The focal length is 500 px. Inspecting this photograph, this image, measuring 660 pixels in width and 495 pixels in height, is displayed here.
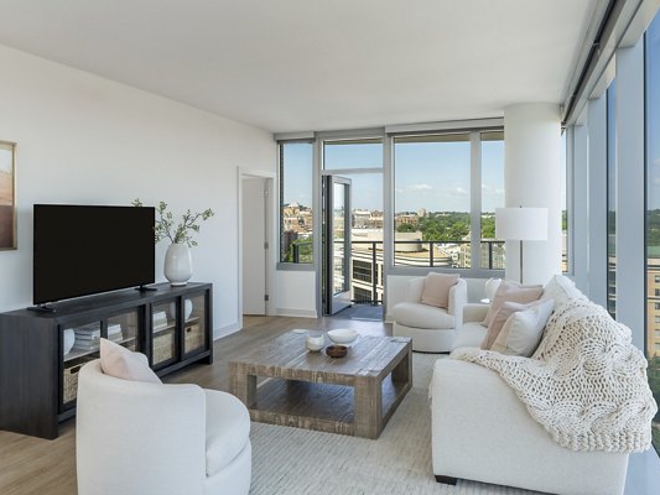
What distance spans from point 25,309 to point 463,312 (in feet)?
11.5

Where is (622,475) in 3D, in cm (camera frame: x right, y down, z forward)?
(130, 102, 220)

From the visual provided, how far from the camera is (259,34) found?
10.8 ft

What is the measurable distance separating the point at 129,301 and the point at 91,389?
1.90m

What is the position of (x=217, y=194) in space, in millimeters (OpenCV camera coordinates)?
(-1302, -609, 5833)

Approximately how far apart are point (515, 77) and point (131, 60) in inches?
124

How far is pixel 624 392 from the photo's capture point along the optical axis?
213 cm

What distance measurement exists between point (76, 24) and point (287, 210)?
435 centimetres

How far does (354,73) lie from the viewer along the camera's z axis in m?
4.18

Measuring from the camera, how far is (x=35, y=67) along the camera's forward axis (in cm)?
372

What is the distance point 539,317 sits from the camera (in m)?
2.75

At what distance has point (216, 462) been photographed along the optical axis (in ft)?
7.04

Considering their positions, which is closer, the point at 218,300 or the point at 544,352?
the point at 544,352

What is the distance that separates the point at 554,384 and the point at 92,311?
2.96 m

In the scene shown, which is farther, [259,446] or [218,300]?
[218,300]

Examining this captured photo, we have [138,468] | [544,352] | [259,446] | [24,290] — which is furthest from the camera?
[24,290]

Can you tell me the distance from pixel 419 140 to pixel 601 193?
272 centimetres

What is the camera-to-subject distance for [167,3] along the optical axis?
284 centimetres

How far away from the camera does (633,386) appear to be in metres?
2.13

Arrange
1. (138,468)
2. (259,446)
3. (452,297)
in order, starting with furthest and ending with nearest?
(452,297)
(259,446)
(138,468)

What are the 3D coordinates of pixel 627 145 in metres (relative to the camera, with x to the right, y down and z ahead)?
(1.78, -0.61, 2.95)

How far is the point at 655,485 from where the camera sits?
2560 millimetres

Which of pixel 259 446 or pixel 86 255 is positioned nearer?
pixel 259 446
